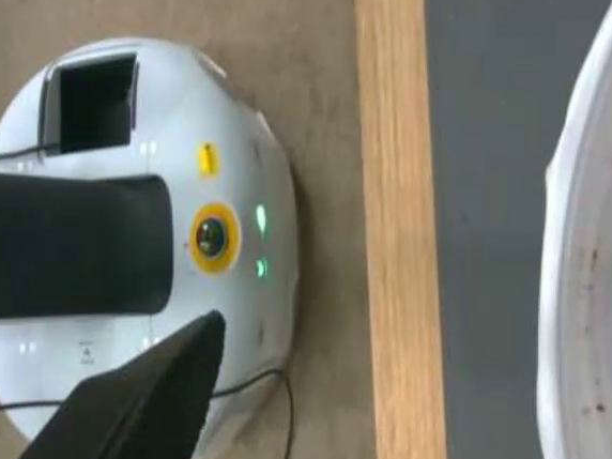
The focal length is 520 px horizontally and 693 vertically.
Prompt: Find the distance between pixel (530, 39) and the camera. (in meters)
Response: About 0.209 m.

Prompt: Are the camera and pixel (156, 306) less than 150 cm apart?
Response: Yes.

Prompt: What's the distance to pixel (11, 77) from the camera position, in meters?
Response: Estimated at 1.384 m.

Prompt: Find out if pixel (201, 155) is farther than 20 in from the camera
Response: Yes.

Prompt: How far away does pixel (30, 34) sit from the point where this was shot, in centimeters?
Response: Roughly 136.7 cm.

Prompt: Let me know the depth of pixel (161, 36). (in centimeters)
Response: That's 123.2 cm.

